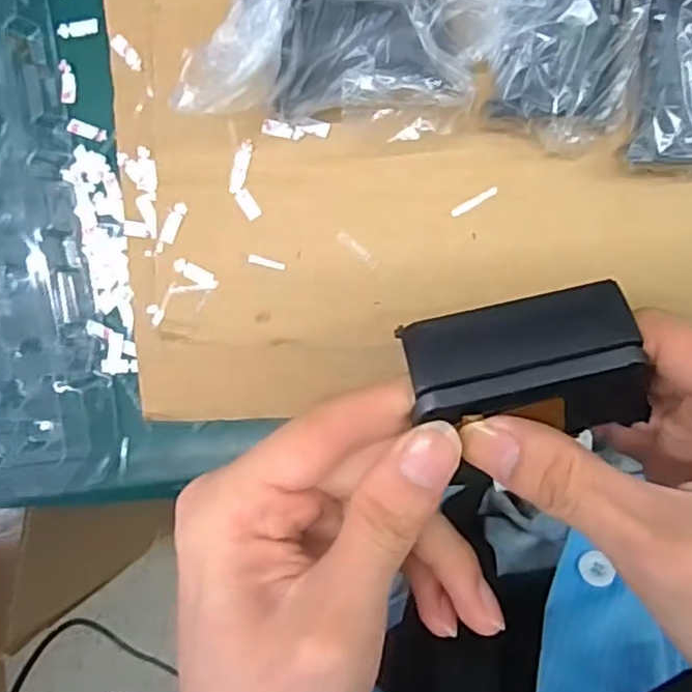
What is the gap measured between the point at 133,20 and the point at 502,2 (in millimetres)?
153

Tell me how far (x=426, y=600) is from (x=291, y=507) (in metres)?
0.05

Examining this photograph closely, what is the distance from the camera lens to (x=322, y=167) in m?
0.27

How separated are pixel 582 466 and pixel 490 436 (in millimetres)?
26

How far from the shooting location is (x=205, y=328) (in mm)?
287

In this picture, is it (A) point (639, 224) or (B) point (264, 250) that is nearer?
(A) point (639, 224)

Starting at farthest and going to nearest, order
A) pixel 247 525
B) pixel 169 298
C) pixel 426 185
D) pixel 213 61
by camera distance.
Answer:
pixel 169 298 → pixel 426 185 → pixel 213 61 → pixel 247 525

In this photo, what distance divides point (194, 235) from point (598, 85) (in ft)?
0.55

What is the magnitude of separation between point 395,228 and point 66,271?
0.14 metres

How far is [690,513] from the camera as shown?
0.16 m

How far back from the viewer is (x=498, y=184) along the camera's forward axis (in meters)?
0.26

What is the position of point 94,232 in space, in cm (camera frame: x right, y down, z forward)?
(-10.5, -4.9, 29.8)

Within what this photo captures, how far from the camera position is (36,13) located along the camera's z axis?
0.946 ft

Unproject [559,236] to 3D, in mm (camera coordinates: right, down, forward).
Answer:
(85, -43, 255)

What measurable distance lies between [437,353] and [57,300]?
7.18 inches

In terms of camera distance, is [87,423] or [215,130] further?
[87,423]

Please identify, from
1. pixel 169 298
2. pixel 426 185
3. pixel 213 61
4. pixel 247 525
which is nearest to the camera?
pixel 247 525

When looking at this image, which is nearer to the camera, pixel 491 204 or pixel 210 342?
pixel 491 204

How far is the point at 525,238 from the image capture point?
256mm

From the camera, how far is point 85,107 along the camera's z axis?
29.5cm

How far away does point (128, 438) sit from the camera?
30.8 cm

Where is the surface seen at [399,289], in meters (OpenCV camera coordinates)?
(0.022, -0.023, 0.265)

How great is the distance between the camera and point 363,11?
0.23 meters
